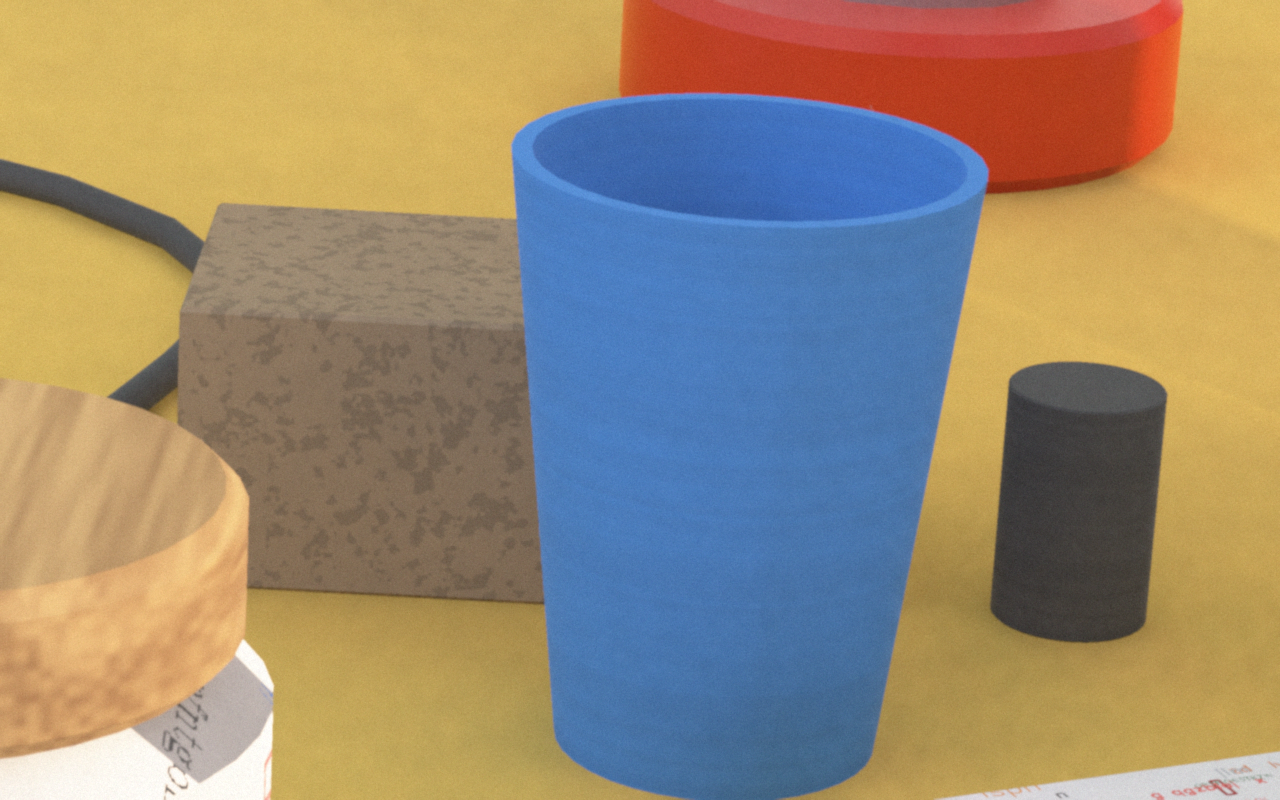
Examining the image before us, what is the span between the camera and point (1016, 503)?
0.728 m

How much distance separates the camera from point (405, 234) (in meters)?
0.760

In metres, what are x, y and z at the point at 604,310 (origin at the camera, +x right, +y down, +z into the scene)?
(-0.005, -0.013, 0.638)

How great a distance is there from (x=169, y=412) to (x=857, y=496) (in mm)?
199

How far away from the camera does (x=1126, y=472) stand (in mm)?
722

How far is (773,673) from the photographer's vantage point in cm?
65.6

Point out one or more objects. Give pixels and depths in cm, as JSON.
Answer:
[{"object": "cup", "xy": [733, 422], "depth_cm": 63.8}]

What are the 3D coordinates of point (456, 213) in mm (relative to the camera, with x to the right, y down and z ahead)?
(-38, -38, 936)

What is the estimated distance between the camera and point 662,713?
65.9 centimetres

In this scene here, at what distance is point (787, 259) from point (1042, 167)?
0.348 meters

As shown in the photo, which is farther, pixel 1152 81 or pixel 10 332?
pixel 1152 81

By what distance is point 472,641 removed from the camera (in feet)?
2.353

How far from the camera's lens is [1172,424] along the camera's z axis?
2.736ft

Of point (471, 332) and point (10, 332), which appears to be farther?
point (10, 332)

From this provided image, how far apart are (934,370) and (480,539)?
106 millimetres

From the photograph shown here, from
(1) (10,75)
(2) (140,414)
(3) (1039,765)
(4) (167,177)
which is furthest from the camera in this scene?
(1) (10,75)

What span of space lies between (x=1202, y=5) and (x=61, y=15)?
11.19 inches

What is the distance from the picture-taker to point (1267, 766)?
65.7 centimetres
